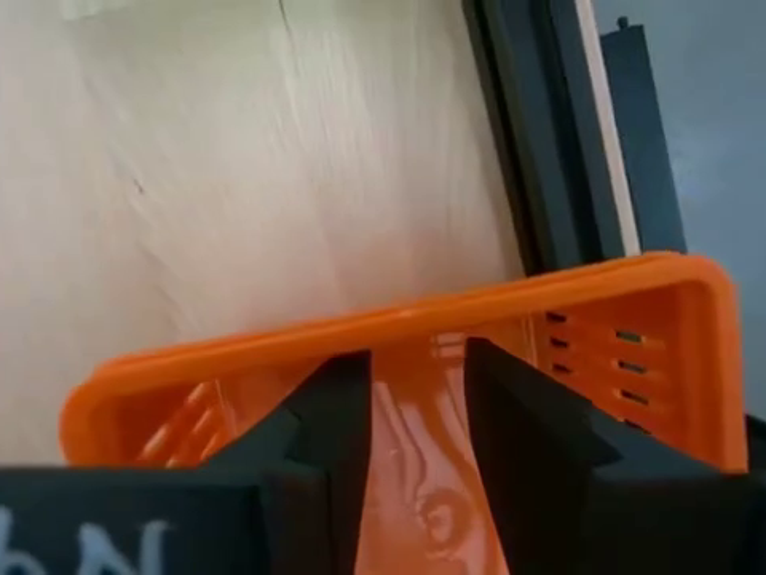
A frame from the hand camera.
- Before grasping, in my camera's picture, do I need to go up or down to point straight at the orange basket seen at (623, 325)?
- Up
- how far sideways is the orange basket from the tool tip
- Right by 42 mm
